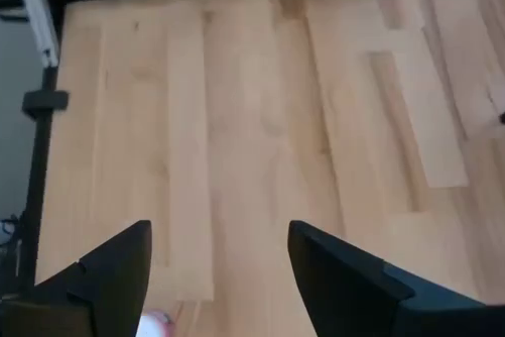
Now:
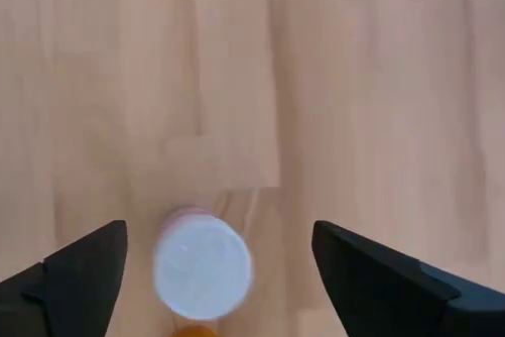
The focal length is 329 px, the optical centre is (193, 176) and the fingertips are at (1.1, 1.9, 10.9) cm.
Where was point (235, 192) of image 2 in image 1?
[185, 303]
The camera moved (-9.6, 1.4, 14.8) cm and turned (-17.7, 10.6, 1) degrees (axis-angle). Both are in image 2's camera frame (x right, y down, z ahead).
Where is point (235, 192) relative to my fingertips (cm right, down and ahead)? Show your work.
Same point in image 1: (185, 303)
Lens distortion: small
Corrected for the turn = (185, 303) rotated by (17.7, -10.6, -1) degrees = (127, 197)
Parallax in x = 127 - 235 = -108 px
Pixels from centre = 127 - 193 = -66 px
Depth = (focal length * move right - pixels from centre * move ahead) / parallax = (329 * (-9.6) - (-66) * 14.8) / (-108) = (-3158.4 - (-976.8)) / (-108) = -2181.6 / (-108) = 20.2 cm
Right of the camera = (x - centre x) * depth / focal length = (235 - 193) * 20.2 / 329 = 2.6 cm
Down from the camera = (y - centre y) * depth / focal length = (192 - 176) * 20.2 / 329 = 1.0 cm
Offset = (right, down, depth) - fingertips = (2.6, 1.0, 20.2) - (1.1, 1.9, 10.9) = (1.5, -0.9, 9.3) cm
Between the fingers? no
